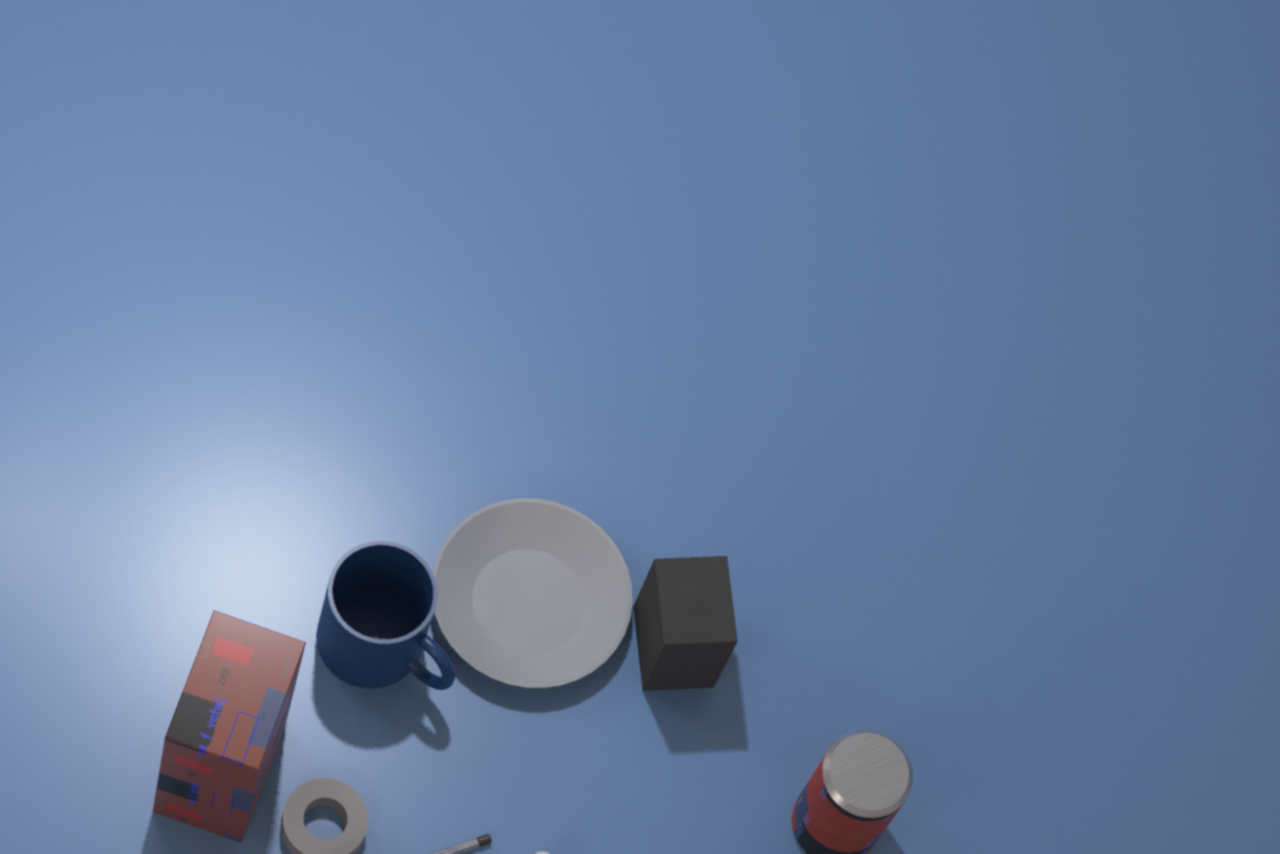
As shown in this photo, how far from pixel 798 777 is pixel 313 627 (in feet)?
1.234

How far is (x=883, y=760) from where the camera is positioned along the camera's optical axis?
2868 millimetres

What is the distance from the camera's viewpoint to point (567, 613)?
3002 mm

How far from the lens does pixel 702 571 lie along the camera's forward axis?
2.930 meters

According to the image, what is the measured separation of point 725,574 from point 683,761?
0.149 metres

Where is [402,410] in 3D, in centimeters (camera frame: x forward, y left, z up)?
(305.1, 18.0, 1.3)

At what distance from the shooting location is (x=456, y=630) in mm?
2968

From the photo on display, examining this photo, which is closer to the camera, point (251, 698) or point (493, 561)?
point (251, 698)

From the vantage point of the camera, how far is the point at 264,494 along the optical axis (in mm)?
3005

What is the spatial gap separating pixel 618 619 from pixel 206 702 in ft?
1.205

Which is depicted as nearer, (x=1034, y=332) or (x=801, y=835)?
(x=801, y=835)

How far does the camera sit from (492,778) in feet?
9.660

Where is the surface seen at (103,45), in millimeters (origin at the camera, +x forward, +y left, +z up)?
(3134, 418, 297)

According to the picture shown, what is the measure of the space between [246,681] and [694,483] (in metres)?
0.451

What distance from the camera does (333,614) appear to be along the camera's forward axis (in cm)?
287.6

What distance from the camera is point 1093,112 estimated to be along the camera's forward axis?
3.256m
